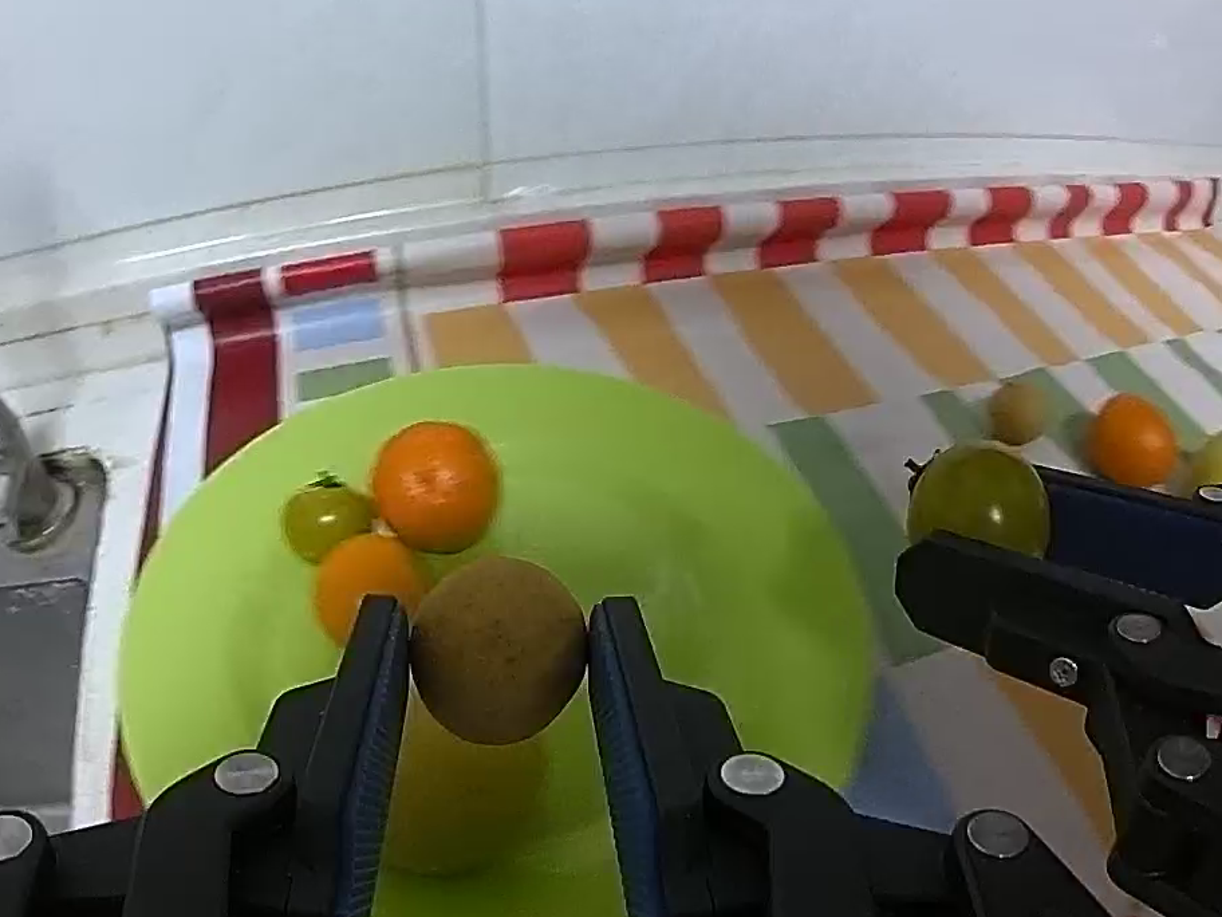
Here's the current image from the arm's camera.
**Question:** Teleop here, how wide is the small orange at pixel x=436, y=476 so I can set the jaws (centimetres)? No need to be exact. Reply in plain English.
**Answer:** That'd be about 4 centimetres.

